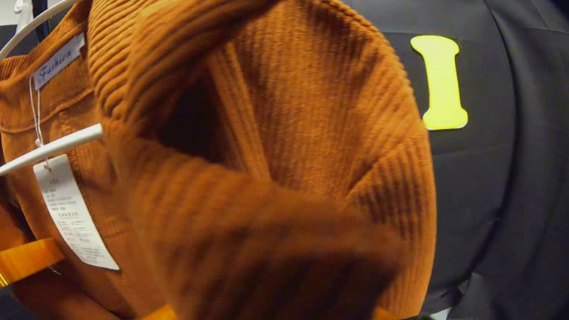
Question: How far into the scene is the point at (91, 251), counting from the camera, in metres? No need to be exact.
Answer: 0.11 m

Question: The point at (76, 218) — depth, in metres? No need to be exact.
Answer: 0.10 m

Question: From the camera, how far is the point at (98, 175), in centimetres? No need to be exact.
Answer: 10 cm

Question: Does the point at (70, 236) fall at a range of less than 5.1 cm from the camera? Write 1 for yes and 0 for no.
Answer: 0

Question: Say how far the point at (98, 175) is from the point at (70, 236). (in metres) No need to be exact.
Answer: 0.07 m

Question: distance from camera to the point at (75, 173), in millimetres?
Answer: 96 mm

